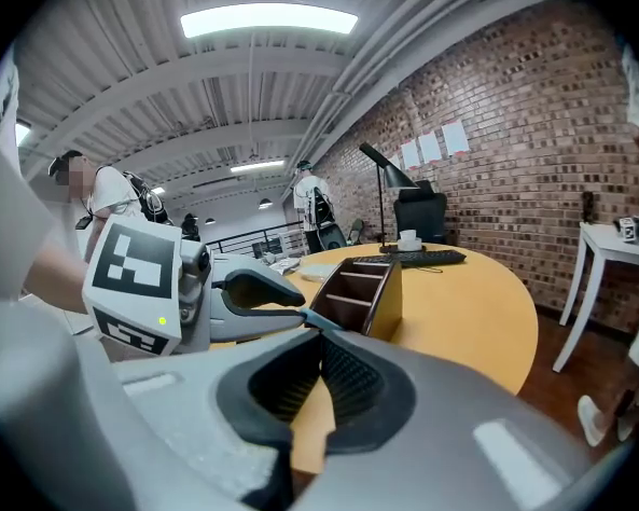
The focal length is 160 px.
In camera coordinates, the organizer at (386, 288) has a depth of 8.1 inches.
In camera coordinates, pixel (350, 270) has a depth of 11.9 inches.
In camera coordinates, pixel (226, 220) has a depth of 188.0 inches.
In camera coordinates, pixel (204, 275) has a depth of 5.1 inches.
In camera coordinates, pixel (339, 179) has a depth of 121.3 inches.
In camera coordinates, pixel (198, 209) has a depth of 177.1 inches.
